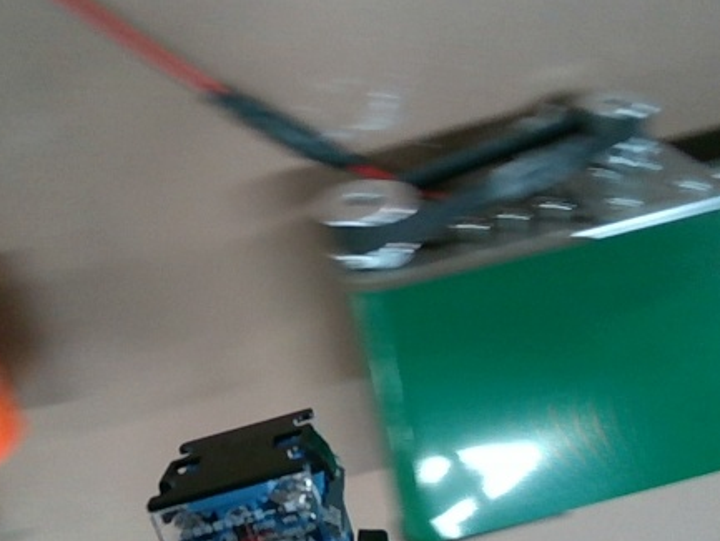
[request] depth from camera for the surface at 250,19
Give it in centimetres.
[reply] 22.8
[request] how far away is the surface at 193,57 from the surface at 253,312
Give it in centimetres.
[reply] 11.2
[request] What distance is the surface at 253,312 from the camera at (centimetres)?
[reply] 29.0
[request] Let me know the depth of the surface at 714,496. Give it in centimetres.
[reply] 44.4
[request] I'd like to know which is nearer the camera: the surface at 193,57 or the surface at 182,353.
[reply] surface at 193,57
